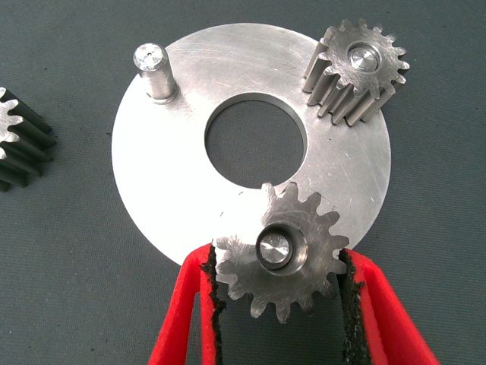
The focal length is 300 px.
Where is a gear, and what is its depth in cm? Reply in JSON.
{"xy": [357, 68], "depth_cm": 12.5}
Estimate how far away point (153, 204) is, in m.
0.13
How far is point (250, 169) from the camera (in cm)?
14.6
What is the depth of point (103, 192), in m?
0.14
